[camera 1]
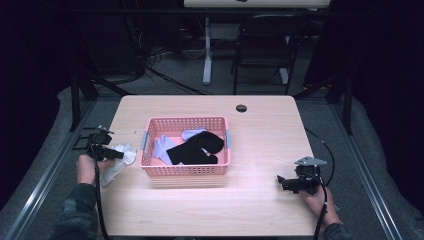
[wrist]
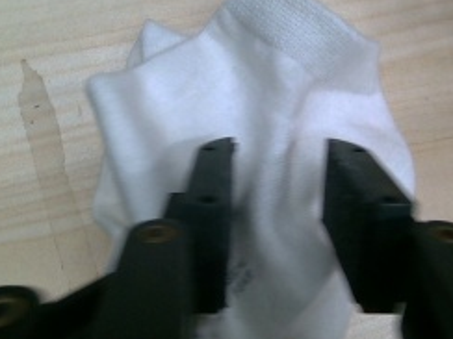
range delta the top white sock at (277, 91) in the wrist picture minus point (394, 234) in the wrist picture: 1.4 in.
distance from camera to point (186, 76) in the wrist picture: 4.5 in.
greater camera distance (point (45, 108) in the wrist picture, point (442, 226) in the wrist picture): Point (45, 108) in the wrist picture.
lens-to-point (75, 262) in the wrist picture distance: 4.9 in.
